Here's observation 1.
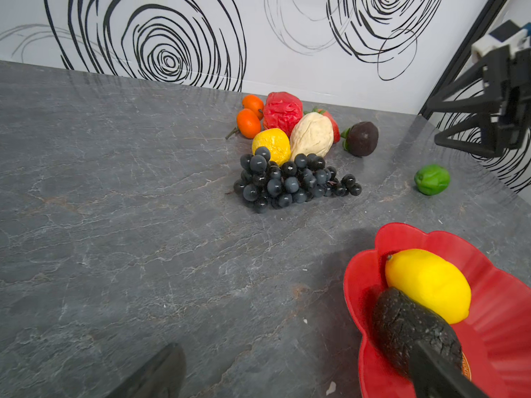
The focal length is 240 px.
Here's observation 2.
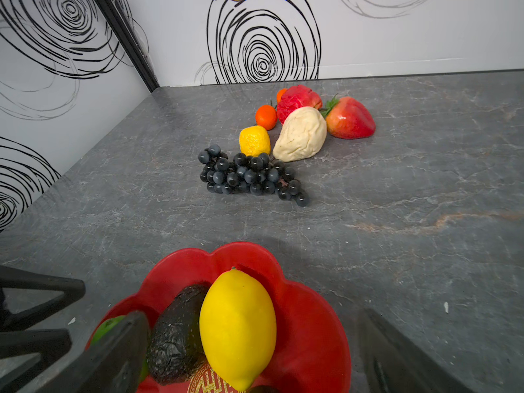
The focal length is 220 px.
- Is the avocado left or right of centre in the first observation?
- right
